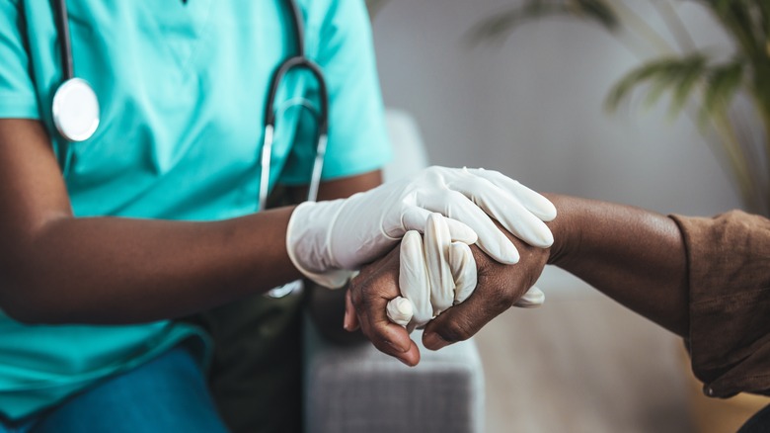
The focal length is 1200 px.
<question>Please estimate how far the white latex glove at <411, 209> lies from the stethoscope chest piece at <75, 110>. (in m) Round it.</question>
<answer>About 0.30 m</answer>
<question>Q: distance between the point at <744, 240> and the point at <191, 83>? (in m) Round it.</question>
<answer>About 0.49 m</answer>
<question>What's the camera depth reading for the white latex glove at <411, 209>? (in m) Round it.</question>
<answer>About 0.87 m</answer>
<question>How far does the point at <11, 210> lie from the point of view of this shot? (in m) Round it.</question>
<answer>About 0.93 m</answer>
